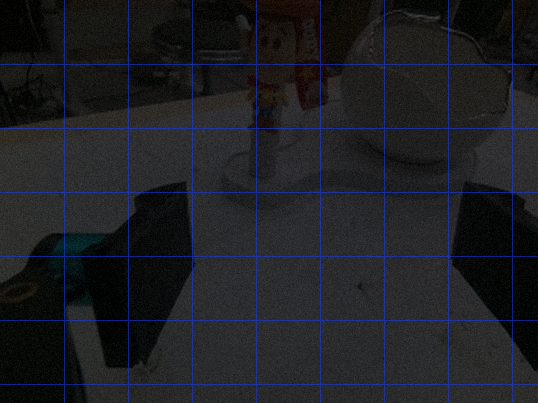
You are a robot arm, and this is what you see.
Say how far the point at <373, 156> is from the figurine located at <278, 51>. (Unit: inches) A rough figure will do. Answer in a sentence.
The 3D distance between the point at <373, 156> and the figurine located at <278, 51> comes to 6 inches.
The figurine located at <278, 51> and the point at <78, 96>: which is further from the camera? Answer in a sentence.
Of the figurine located at <278, 51> and the point at <78, 96>, the camera is farther from the point at <78, 96>.
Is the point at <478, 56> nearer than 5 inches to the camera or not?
no
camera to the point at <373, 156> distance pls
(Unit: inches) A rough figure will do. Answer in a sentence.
The range from the camera to the point at <373, 156> is 12 inches.
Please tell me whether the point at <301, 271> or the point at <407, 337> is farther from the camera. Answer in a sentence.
Between the point at <301, 271> and the point at <407, 337>, the one lying at greater depth is the point at <301, 271>.
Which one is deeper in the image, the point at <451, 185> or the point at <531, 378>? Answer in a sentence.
Seen from the camera, of the point at <531, 378> and the point at <451, 185> the further one is the point at <451, 185>.
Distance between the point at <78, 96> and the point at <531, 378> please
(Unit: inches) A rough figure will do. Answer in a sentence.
From the point at <78, 96> to the point at <531, 378> it is 76 inches.
